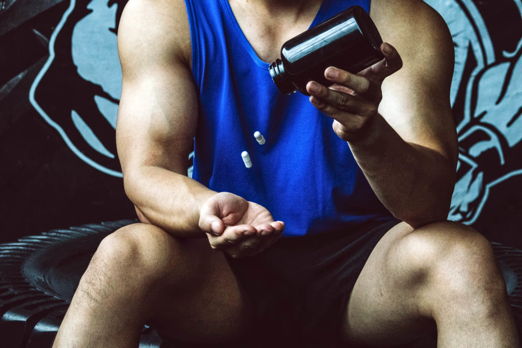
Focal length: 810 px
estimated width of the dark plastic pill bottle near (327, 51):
6.8 cm.
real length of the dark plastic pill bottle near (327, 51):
13.5 cm.
